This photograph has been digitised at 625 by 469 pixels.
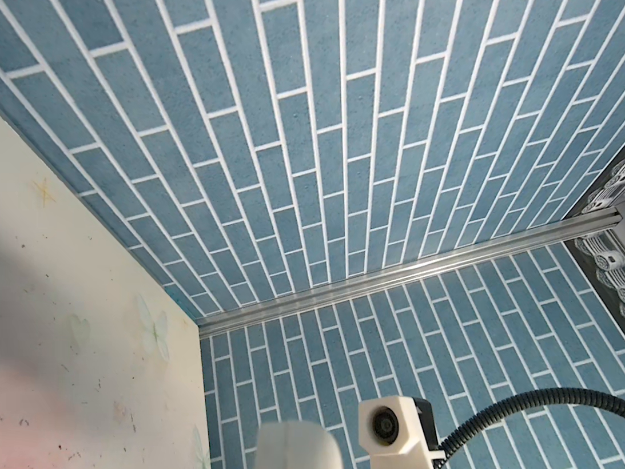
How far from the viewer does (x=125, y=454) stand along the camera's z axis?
1.308 ft

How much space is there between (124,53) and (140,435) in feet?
1.288

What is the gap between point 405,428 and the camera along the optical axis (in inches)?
8.15

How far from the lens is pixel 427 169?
24.01 inches

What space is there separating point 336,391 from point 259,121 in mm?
522

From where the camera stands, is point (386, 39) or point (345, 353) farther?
point (345, 353)

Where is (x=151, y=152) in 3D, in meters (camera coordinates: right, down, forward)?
(-0.196, -0.089, 0.466)

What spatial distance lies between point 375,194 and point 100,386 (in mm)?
456

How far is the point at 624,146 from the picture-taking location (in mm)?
689

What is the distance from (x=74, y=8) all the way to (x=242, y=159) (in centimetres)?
22.1

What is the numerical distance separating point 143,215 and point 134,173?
0.079m

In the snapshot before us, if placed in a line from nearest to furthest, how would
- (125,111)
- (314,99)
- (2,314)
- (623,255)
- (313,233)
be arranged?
1. (2,314)
2. (125,111)
3. (314,99)
4. (313,233)
5. (623,255)

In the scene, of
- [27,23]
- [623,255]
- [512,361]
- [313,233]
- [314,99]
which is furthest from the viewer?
[623,255]

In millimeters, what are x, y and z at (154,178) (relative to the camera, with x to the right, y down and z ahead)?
(-206, -64, 498)

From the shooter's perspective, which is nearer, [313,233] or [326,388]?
[313,233]

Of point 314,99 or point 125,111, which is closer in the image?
point 125,111

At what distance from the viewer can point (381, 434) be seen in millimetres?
215

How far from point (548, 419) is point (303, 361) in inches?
18.31

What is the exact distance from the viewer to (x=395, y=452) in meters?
0.204

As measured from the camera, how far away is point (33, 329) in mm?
317

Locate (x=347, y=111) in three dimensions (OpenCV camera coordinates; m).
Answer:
(0.042, -0.137, 0.490)

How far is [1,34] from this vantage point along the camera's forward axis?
1.107 feet

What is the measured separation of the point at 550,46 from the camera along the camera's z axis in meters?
0.487
